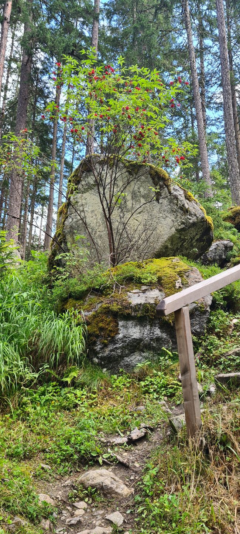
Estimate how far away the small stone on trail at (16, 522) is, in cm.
206.1
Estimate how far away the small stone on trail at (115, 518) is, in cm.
221.7
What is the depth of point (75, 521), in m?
2.258
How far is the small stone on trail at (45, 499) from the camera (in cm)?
239.3
